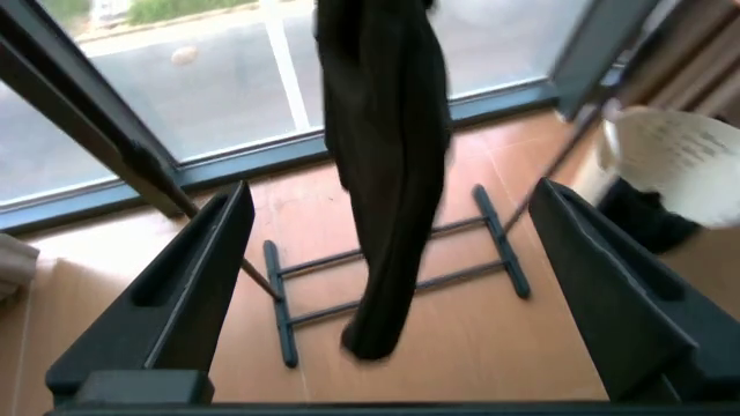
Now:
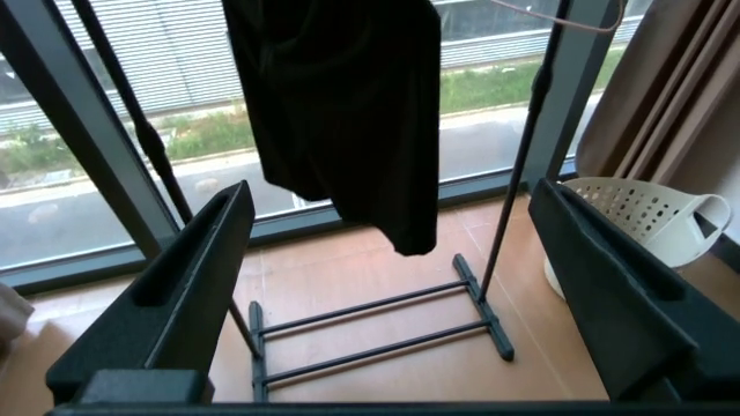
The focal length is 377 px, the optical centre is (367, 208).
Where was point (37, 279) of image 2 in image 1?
[34, 218]
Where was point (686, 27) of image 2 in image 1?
out of view
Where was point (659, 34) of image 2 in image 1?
out of view
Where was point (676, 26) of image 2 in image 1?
out of view
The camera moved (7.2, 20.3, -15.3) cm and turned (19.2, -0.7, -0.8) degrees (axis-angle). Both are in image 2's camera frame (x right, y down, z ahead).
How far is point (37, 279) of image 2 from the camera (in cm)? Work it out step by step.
In image 1: (34, 218)
Lens distortion: small
With the camera's turn undone = (34, 218) rotated by (-19.2, 0.7, 0.8) degrees = (20, 345)
Shift in y = 345 − 279 = 66 px
Pixels from centre = 345 − 208 = 137 px
Depth = (focal length × move down − pixels from centre × move ahead) ÷ shift = (377 × 20.3 − 137 × (-15.3)) ÷ 66 = (7653.1 − (-2096.1)) ÷ 66 = 9749.2 ÷ 66 = 147.7 cm
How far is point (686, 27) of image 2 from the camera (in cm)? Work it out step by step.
In image 1: out of view, so can't triangulate
Depth ≈ 109.3 cm
